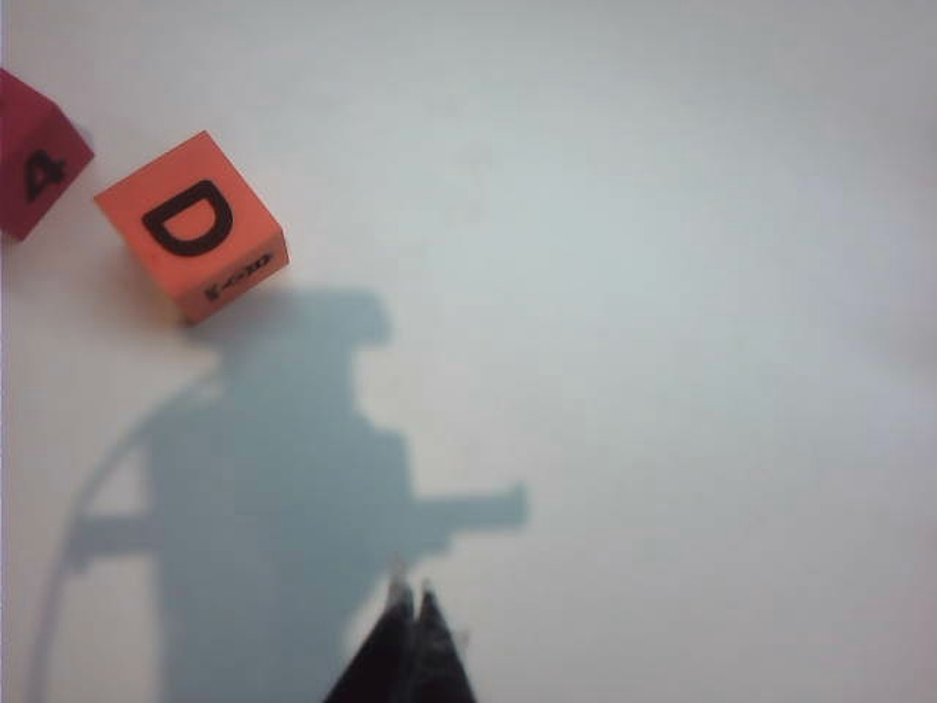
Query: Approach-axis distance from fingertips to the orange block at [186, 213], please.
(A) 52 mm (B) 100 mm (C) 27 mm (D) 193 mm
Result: (D)
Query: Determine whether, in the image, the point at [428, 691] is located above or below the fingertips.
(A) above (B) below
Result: (B)
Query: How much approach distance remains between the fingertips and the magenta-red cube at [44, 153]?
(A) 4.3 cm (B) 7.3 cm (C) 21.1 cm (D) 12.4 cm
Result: (C)
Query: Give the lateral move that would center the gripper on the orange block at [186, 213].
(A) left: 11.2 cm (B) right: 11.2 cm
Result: (A)
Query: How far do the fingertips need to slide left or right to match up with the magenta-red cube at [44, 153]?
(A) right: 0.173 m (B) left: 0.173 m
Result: (B)
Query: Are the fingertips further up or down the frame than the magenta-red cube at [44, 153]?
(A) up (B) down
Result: (B)
